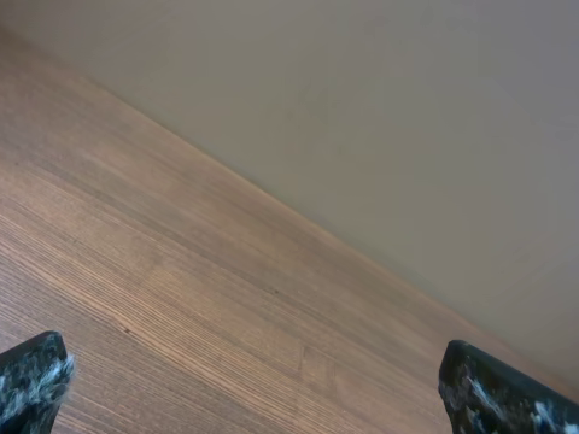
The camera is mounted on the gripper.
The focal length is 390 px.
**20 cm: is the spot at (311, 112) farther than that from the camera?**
Yes.

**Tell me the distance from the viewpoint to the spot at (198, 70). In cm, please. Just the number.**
58.6

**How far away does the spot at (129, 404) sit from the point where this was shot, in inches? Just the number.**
9.6

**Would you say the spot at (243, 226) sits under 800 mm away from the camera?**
Yes.

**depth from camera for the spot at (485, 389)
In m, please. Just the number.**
0.081

